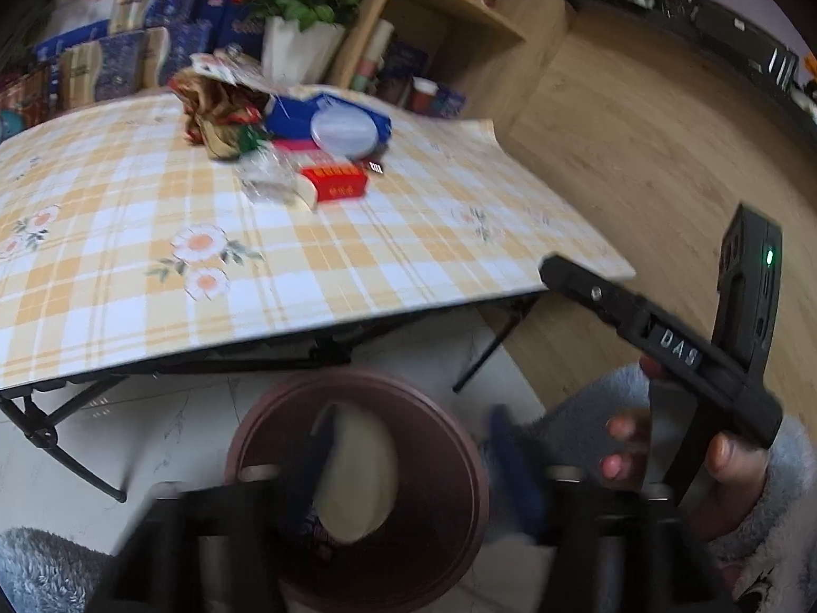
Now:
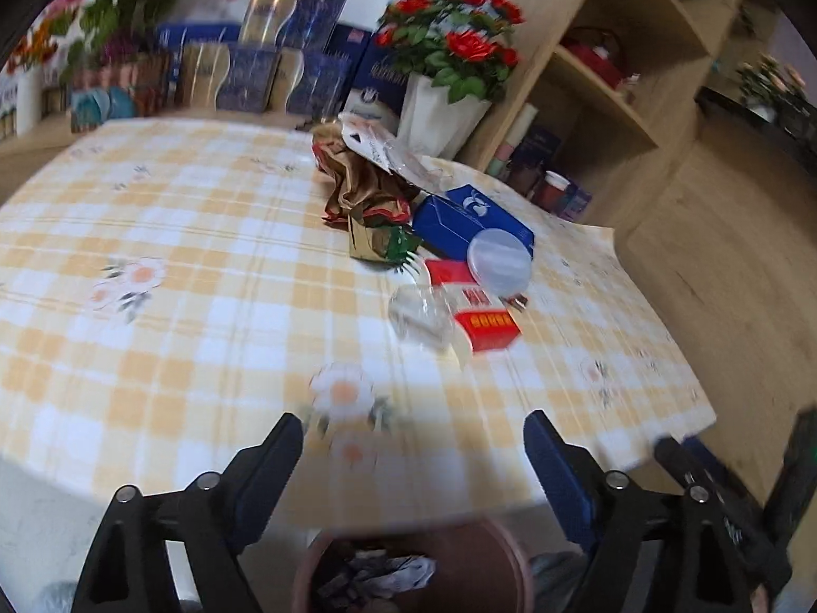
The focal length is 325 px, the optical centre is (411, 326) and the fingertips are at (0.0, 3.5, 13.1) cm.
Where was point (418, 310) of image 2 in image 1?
[262, 172]
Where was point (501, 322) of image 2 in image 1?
[347, 172]
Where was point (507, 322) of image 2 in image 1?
[353, 172]
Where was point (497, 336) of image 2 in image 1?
[344, 183]
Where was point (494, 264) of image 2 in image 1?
[336, 131]
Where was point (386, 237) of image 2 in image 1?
[234, 131]
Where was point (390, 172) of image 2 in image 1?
[236, 85]
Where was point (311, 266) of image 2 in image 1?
[175, 172]
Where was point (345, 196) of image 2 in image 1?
[201, 114]
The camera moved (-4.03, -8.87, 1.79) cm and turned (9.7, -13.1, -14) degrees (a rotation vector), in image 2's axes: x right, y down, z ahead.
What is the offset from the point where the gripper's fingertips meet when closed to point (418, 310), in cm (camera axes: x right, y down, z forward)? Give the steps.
Match in image 1: (262, 172)
Lens distortion: too large to triangulate
Depth by eye ≈ 23.6 cm
Right of the camera = (x − centre x) × depth / focal length = (418 − 411) × 23.6 / 325 = 0.5 cm
Down from the camera = (y − centre y) × depth / focal length = (310 − 326) × 23.6 / 325 = -1.2 cm
Offset = (right, down, depth) − fingertips = (0.5, -1.2, 23.6) − (0.0, 3.5, 13.1) = (0.5, -4.7, 10.5) cm
Between the fingers? no
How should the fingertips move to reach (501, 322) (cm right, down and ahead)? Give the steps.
Match in image 1: (347, 172)
Lens distortion: too large to triangulate
Depth by eye ≈ 25.9 cm
Right of the camera ≈ 7.4 cm
Down from the camera ≈ -0.3 cm
Offset = (right, down, depth) − fingertips = (7.4, -0.3, 25.9) − (0.0, 3.5, 13.1) = (7.4, -3.8, 12.8) cm
Between the fingers? no
